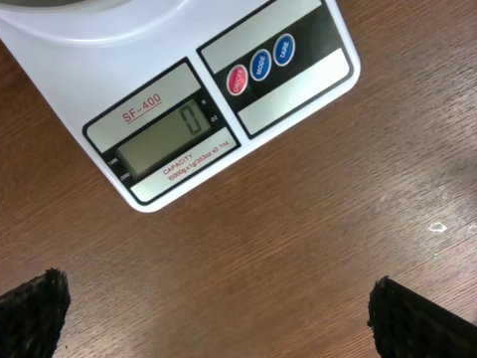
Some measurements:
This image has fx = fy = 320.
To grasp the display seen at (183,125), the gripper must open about 1.8 cm.
